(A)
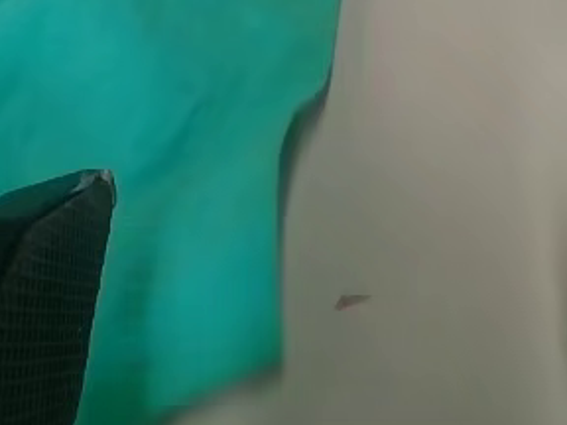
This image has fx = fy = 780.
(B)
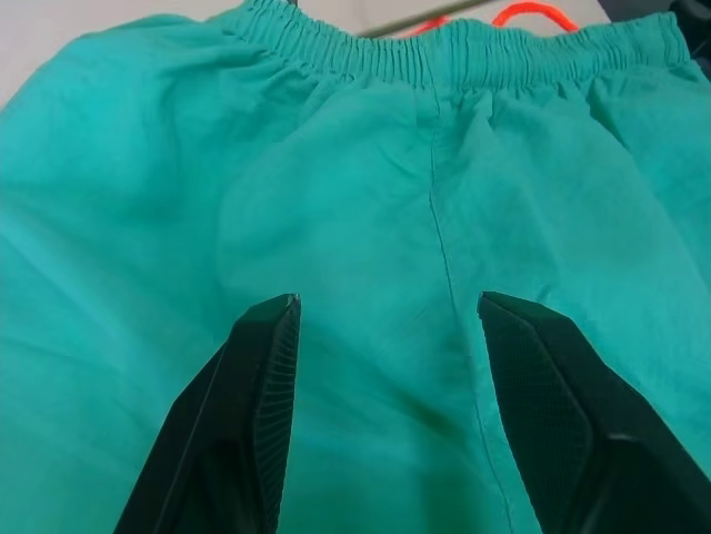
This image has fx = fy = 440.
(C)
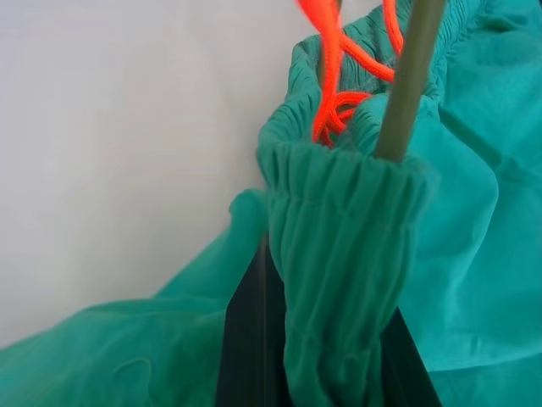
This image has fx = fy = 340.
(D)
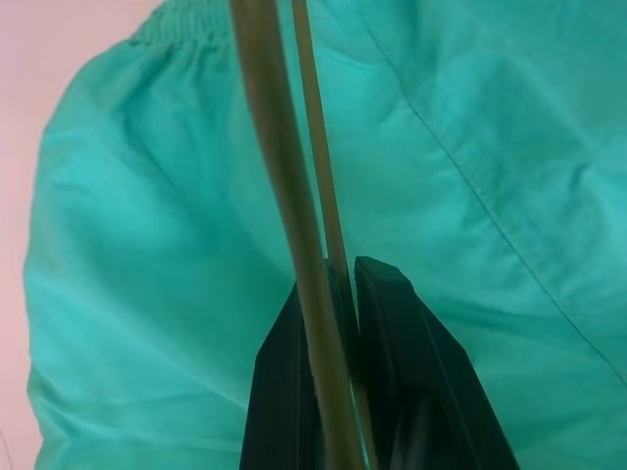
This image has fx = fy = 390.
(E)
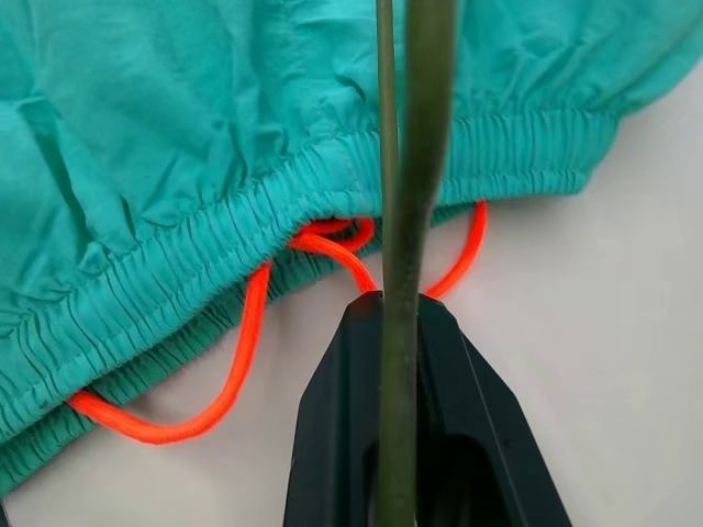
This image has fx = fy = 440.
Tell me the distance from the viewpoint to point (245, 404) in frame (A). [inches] 5.2
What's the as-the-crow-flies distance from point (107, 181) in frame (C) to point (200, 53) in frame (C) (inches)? 3.8
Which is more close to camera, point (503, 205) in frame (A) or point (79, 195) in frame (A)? point (79, 195) in frame (A)
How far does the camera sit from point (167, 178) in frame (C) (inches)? 6.9
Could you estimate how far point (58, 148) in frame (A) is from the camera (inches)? 6.2
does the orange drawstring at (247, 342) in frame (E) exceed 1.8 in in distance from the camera yes
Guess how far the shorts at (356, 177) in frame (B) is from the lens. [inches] 6.0
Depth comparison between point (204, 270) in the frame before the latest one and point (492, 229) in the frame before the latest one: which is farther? point (204, 270) in the frame before the latest one
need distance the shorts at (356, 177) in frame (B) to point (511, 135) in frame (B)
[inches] 2.5
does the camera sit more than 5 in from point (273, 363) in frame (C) no
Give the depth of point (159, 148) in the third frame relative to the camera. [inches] 7.2
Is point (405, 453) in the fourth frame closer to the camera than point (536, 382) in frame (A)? yes
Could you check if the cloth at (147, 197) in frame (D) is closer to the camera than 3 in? no
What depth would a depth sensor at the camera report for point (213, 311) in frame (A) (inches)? 5.4
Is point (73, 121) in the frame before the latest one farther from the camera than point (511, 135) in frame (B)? no
